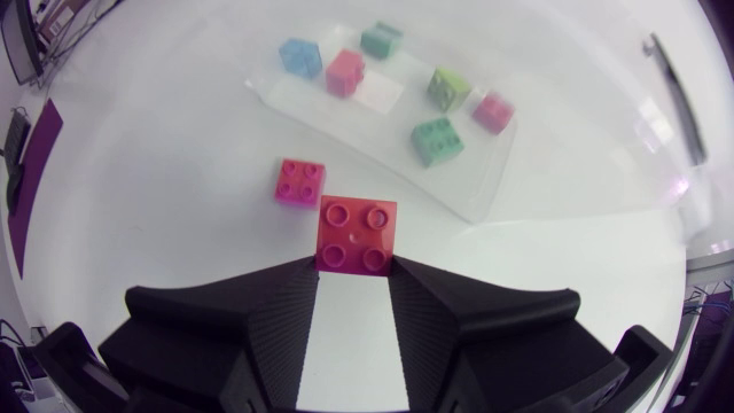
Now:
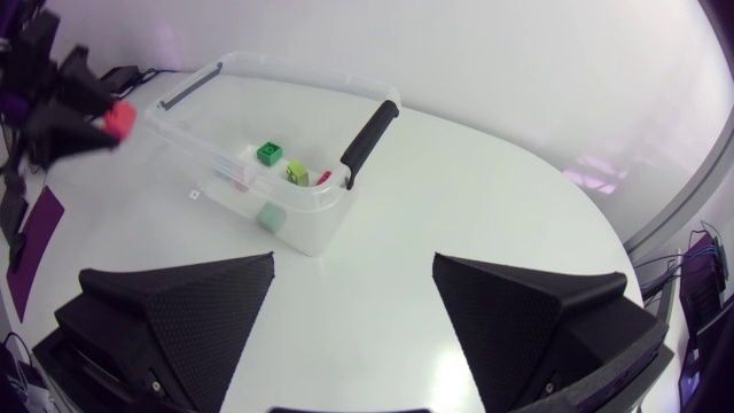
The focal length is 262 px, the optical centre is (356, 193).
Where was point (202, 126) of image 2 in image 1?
out of view
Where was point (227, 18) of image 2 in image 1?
out of view
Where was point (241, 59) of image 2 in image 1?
out of view
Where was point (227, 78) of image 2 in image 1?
out of view
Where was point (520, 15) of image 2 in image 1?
out of view
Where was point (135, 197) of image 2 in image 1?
[153, 90]
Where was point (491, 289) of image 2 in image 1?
on the gripper
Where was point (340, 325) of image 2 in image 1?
hidden
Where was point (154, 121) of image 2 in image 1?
out of view
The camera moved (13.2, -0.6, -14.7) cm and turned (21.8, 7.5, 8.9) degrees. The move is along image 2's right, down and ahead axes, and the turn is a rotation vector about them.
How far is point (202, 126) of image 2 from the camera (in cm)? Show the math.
In image 1: out of view, so can't triangulate
Depth by eye ≈ 34.2 cm
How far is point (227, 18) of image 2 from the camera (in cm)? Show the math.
In image 1: out of view, so can't triangulate
Depth by eye ≈ 49.7 cm
